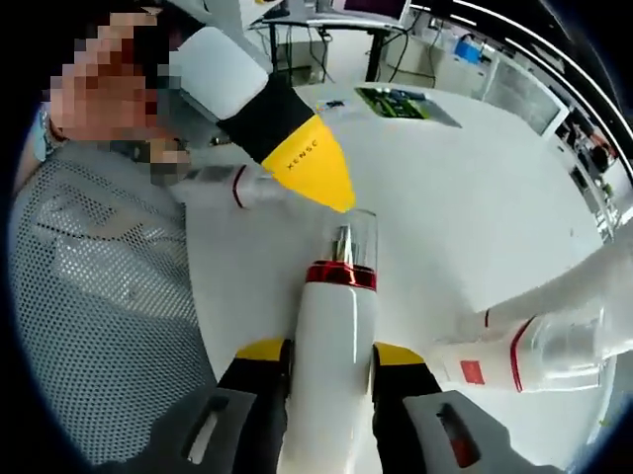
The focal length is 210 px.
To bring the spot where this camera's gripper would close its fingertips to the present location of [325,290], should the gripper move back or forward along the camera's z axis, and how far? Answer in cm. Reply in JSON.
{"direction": "back", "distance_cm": 2.7}

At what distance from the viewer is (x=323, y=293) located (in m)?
0.100

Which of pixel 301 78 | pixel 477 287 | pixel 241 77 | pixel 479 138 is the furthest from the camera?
pixel 301 78

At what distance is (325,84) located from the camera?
282 millimetres

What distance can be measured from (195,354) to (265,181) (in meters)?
0.138

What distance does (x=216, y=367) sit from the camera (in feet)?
0.355

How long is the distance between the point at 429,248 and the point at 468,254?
0.140 ft

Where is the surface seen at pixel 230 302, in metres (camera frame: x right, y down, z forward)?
(-0.068, 0.038, 0.129)

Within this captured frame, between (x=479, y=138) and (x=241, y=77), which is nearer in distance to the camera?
(x=241, y=77)

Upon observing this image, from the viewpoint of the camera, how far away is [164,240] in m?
0.138

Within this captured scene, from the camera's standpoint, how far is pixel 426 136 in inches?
8.95

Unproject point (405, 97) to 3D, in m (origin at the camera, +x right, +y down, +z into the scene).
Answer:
(0.131, -0.263, 0.280)

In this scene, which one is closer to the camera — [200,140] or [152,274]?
[200,140]

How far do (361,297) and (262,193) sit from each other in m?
0.106

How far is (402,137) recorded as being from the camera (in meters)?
0.218

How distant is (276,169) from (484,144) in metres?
0.367

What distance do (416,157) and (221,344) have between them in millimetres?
253

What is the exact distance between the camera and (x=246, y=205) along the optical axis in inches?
6.16

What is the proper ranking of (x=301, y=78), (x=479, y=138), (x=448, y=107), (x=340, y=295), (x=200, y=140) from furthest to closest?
1. (x=301, y=78)
2. (x=448, y=107)
3. (x=479, y=138)
4. (x=340, y=295)
5. (x=200, y=140)

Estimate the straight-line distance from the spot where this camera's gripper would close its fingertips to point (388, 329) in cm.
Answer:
2.8

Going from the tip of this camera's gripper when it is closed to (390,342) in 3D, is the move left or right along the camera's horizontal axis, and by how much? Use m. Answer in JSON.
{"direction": "right", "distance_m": 0.029}

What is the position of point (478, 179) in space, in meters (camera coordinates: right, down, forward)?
(0.186, -0.086, 0.204)

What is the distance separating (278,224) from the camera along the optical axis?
156 mm

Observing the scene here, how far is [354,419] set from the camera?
74 mm

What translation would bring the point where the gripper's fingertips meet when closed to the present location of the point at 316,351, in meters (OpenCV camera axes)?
(-0.017, -0.007, -0.040)

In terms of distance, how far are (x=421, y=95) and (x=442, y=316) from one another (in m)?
0.397

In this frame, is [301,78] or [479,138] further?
[301,78]
